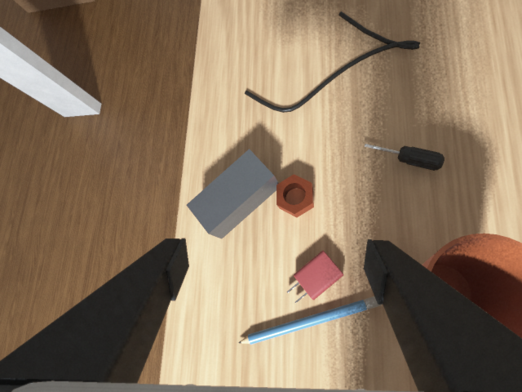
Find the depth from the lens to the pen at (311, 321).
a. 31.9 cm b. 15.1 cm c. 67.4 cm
a

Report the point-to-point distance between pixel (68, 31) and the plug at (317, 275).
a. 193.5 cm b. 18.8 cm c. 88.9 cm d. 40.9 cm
a

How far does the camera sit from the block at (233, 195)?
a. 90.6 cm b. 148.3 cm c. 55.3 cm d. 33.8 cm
d

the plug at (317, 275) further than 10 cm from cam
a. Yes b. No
a

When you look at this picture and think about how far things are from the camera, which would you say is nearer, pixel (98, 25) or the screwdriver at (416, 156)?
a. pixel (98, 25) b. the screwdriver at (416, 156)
b

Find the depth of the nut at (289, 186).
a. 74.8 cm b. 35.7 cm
b

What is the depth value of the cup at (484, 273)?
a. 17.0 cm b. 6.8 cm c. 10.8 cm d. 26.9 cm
d

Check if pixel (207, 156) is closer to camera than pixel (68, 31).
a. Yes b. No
a

